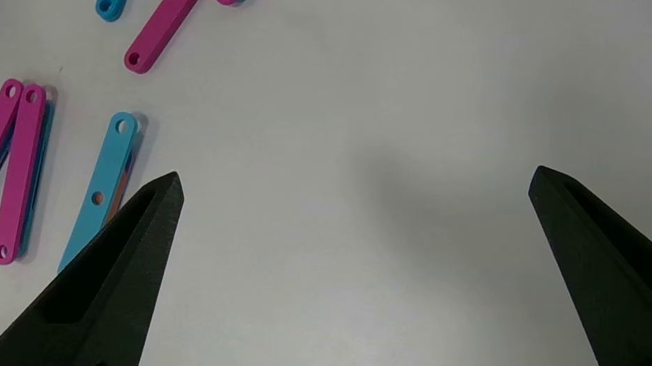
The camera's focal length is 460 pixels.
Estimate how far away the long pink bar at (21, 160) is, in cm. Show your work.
Actual span ≈ 12.8 cm
Opposite edges: (3, 264), (35, 85)
Apparent span = √((35 − 3)² + (264 − 85)²) = 182 px
Depth = focal length × actual span ÷ apparent span = 460 × 12.8 ÷ 182 = 32.4 cm
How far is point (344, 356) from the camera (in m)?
0.257
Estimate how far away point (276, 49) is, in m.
0.292
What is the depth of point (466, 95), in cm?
25.8
